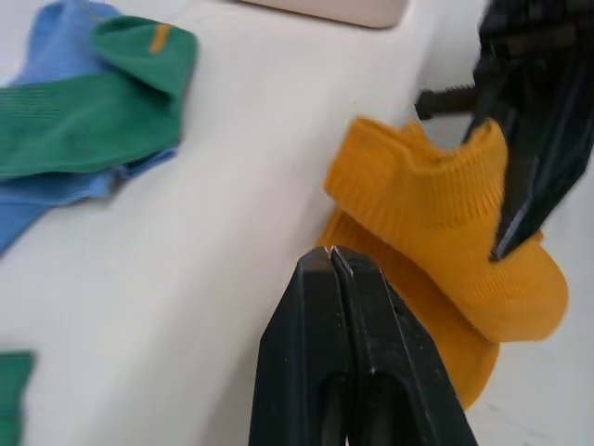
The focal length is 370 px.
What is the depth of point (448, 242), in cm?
10.7
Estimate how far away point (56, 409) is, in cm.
13.2
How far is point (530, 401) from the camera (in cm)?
14.3
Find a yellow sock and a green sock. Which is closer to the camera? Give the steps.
Yellow sock: at (428, 200), depth ≈ 10.6 cm
Green sock: at (99, 121), depth ≈ 19.0 cm
Comparison: 10.6 < 19.0
Closer: yellow sock
